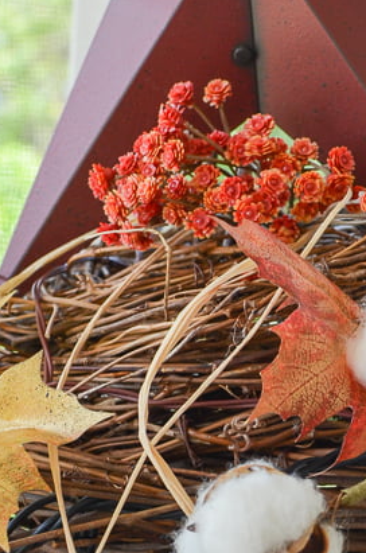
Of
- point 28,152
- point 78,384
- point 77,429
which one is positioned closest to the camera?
point 77,429

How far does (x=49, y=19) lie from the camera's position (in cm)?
111

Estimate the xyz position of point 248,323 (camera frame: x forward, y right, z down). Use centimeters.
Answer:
(50, 3, 2)

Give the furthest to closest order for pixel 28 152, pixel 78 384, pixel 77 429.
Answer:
pixel 28 152
pixel 78 384
pixel 77 429

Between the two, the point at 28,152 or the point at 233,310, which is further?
the point at 28,152

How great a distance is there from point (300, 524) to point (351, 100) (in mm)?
264

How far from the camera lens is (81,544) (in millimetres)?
514

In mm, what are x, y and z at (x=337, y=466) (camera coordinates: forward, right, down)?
(486, 67, 82)

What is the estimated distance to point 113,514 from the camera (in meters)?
0.46

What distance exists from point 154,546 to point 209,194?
16cm

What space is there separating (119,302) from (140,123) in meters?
0.13

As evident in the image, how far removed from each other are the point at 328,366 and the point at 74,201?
25 centimetres

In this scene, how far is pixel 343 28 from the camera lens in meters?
0.59

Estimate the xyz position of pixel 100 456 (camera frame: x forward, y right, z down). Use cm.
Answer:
(50, -4, 8)

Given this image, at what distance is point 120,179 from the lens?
570 mm

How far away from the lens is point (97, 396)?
51 cm

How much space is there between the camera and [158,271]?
56 centimetres

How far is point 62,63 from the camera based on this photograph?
1.11 m

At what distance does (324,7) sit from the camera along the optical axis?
0.59 meters

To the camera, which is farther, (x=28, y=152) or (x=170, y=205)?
(x=28, y=152)

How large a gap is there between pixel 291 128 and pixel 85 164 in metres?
0.12

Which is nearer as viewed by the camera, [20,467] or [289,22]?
[20,467]
